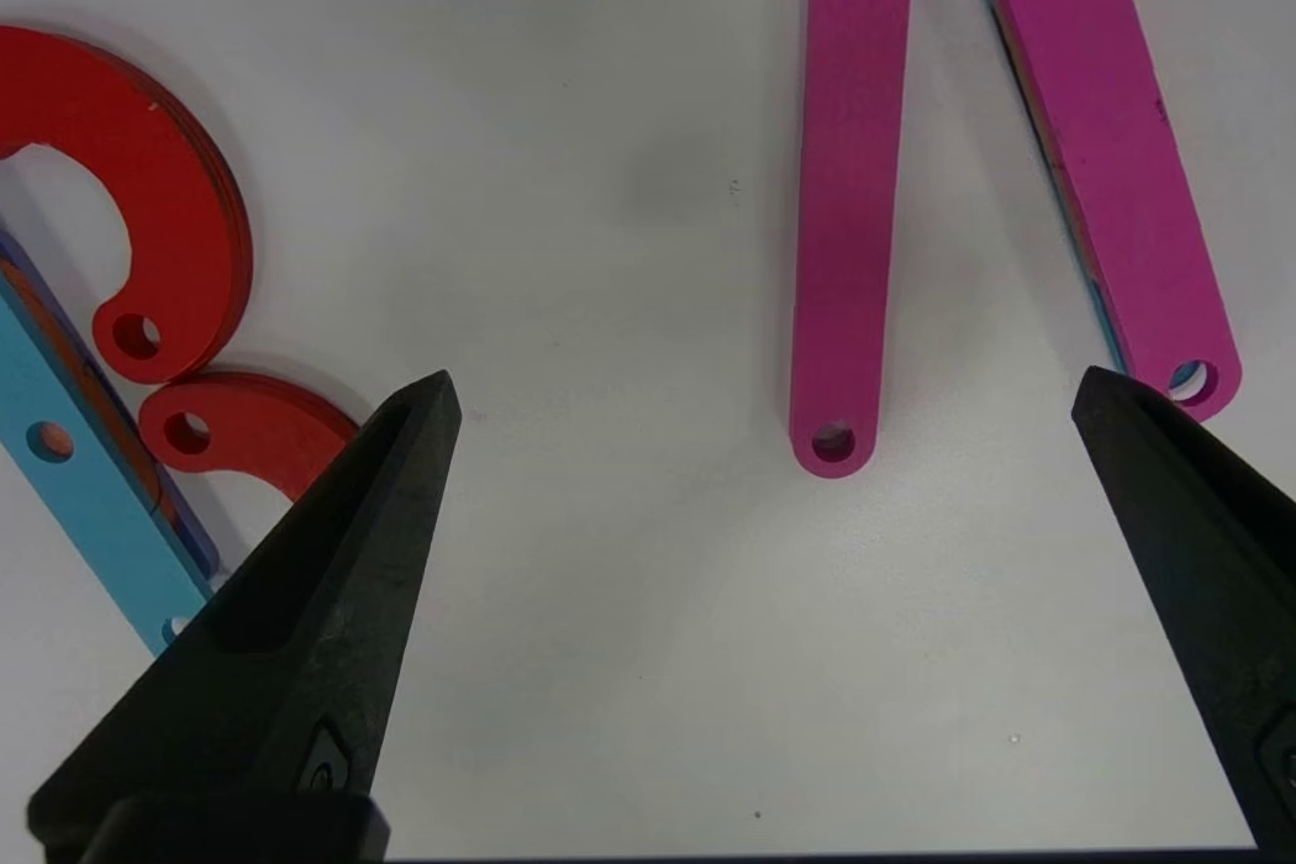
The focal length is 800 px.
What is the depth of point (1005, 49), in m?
0.149
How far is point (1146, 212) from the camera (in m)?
0.150
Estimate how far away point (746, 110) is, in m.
0.153
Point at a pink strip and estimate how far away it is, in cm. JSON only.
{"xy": [854, 66], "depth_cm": 14.5}
